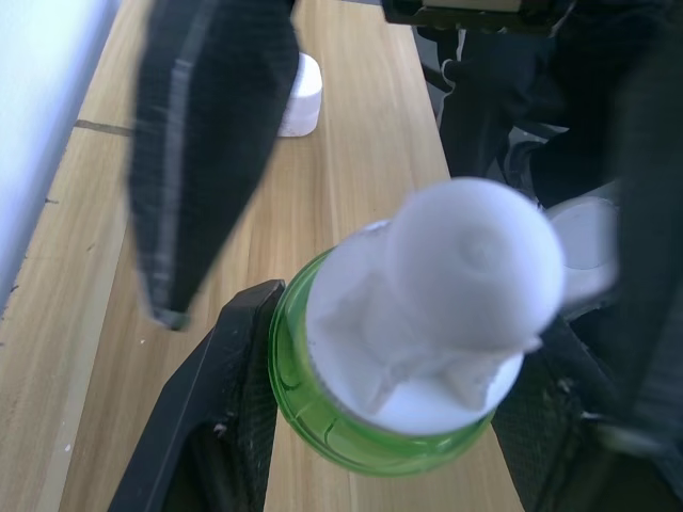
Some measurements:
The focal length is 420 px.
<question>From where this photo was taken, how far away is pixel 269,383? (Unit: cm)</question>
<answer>7.2</answer>
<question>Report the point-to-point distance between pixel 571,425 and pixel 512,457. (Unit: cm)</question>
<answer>1.9</answer>
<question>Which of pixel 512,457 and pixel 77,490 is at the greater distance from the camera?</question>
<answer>pixel 77,490</answer>
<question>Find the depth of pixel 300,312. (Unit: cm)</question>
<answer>7.1</answer>
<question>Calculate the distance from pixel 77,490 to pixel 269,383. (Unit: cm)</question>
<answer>18.4</answer>
